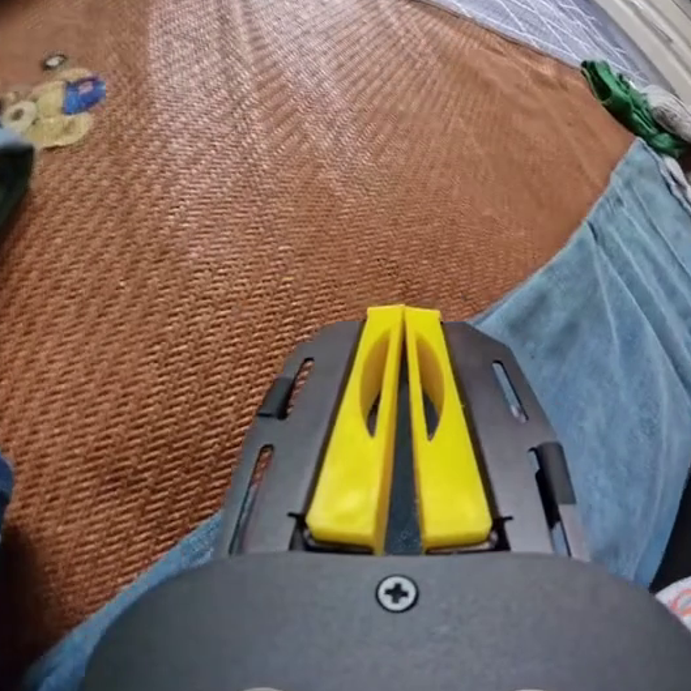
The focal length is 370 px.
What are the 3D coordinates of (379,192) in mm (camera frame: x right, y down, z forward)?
(29, -139, 316)

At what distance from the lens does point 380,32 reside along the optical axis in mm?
408

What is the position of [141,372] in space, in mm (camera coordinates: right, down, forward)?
(-124, 18, 208)

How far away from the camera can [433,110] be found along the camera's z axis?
390mm

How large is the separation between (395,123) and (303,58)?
131mm

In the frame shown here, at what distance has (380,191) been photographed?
1.042 feet

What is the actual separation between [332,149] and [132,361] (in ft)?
0.807

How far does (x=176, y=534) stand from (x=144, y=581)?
0.035 m

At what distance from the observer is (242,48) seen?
30.3 centimetres

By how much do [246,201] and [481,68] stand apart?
522 millimetres

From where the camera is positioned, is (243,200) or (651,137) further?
(651,137)

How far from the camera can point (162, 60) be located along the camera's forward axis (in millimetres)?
263

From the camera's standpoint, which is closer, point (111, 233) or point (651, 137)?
point (111, 233)

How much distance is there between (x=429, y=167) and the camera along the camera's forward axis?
35.2 cm

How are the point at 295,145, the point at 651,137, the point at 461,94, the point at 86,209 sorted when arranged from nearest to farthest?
the point at 86,209
the point at 295,145
the point at 461,94
the point at 651,137

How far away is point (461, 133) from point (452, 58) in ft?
0.678

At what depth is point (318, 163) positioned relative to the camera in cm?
30.0

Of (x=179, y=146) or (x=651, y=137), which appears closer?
(x=179, y=146)

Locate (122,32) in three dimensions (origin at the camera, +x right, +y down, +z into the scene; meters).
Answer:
(-0.243, -0.302, 0.250)

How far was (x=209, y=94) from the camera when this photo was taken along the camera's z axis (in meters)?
0.276

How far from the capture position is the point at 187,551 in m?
0.184

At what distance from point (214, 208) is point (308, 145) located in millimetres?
111

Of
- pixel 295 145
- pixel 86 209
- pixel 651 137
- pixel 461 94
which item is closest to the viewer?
pixel 86 209
